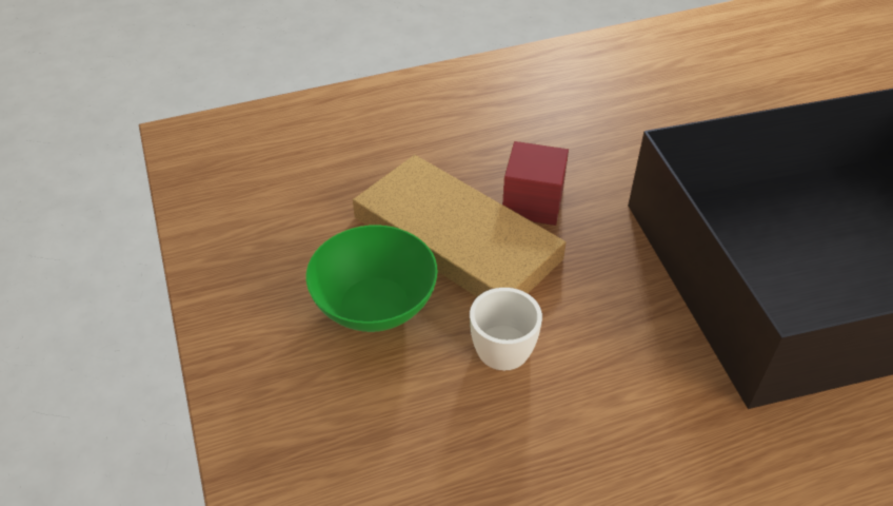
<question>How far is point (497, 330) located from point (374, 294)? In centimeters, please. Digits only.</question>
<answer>10.0</answer>
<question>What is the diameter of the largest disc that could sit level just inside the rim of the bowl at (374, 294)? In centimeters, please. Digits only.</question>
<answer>9.3</answer>
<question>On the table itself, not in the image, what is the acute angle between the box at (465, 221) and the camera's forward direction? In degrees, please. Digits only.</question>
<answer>49</answer>
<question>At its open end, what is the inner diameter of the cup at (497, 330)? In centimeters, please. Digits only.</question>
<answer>4.5</answer>
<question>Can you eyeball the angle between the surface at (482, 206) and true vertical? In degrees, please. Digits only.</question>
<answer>90</answer>
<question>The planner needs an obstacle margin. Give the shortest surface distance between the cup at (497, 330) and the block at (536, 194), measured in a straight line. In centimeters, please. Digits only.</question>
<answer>11.1</answer>
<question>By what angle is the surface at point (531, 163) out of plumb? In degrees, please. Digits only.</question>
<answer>90</answer>
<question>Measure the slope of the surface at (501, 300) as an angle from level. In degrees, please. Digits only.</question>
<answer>87</answer>
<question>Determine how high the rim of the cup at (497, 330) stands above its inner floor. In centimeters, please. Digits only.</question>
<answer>3.5</answer>
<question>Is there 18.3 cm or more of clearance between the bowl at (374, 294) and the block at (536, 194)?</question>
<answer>No.</answer>
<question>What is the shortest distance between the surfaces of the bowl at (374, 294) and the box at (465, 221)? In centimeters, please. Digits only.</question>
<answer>1.7</answer>
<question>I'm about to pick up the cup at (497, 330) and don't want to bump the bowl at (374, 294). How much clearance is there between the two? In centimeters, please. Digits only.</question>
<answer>3.1</answer>
